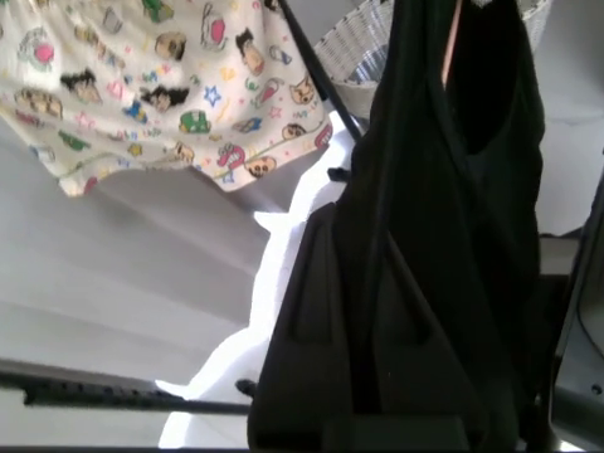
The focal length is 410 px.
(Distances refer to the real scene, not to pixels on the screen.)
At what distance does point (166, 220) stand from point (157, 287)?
16.9cm

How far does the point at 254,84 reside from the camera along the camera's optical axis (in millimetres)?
617

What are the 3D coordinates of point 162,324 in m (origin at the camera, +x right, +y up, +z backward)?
(-0.359, -0.255, -1.065)

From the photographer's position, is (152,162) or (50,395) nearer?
(50,395)

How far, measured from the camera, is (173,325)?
109.2 centimetres

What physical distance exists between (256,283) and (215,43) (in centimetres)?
89.1

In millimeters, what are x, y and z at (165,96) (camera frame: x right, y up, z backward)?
(-197, 188, -595)

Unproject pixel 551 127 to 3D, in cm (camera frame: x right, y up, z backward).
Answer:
(70.7, 27.9, -114.2)

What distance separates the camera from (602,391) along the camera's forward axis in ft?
0.908

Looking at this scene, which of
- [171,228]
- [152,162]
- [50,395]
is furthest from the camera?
[171,228]

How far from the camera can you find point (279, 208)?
1.358m

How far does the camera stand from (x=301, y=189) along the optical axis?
1422mm

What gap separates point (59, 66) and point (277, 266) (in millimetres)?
923

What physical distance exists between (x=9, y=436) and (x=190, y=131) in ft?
2.370

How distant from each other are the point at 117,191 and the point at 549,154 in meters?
1.109

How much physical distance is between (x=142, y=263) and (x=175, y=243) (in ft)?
0.324

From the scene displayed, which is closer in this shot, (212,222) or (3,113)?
(3,113)

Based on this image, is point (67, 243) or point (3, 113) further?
point (67, 243)

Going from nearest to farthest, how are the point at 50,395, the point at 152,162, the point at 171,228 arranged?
the point at 50,395
the point at 152,162
the point at 171,228

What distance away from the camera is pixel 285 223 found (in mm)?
1393

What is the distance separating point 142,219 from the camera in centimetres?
95.6

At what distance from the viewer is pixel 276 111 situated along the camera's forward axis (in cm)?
68.8

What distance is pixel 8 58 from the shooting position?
507 mm
